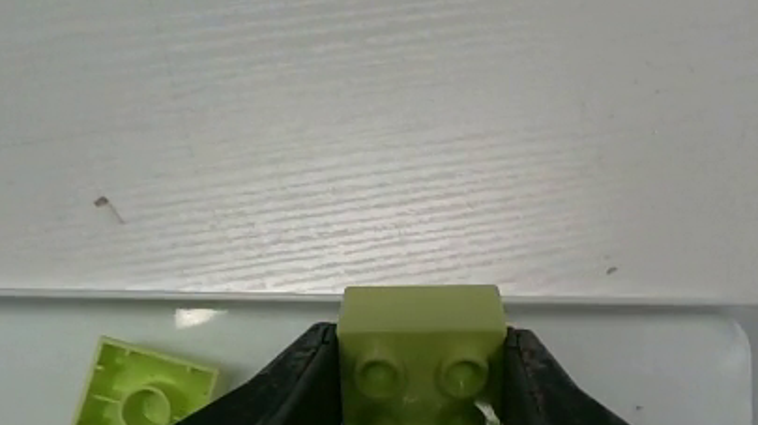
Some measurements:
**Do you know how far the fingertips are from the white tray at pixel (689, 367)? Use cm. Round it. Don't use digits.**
eleven centimetres

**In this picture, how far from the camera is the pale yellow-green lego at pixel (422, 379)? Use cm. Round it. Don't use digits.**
fourteen centimetres

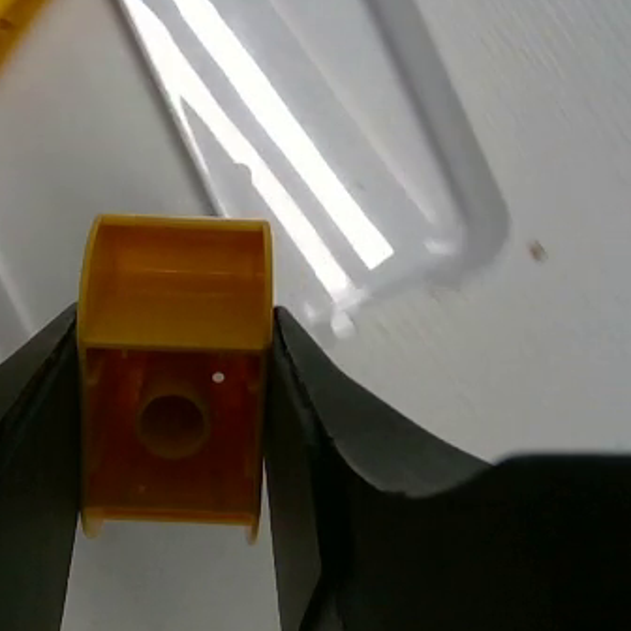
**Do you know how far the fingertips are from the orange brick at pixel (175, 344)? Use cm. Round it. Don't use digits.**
three centimetres

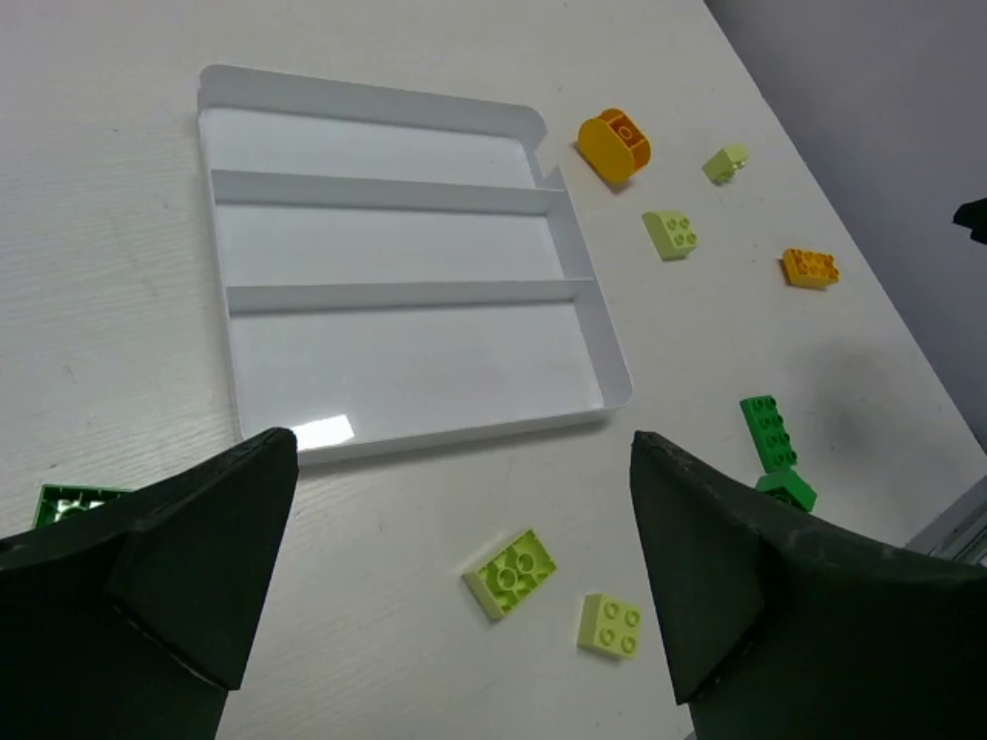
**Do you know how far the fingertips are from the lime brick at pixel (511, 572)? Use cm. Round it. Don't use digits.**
twenty-three centimetres

